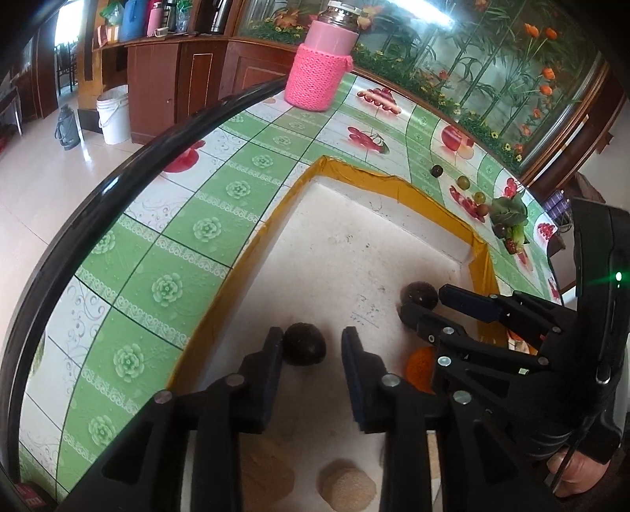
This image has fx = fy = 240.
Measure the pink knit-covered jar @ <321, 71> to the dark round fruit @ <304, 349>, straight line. 13.1 in
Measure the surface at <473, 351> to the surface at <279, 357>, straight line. 3.8 in
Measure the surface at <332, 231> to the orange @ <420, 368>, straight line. 4.7 in
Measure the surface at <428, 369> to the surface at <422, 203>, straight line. 5.5 in
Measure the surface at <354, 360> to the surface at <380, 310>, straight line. 3.2 in
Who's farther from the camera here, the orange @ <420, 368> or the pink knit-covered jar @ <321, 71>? The pink knit-covered jar
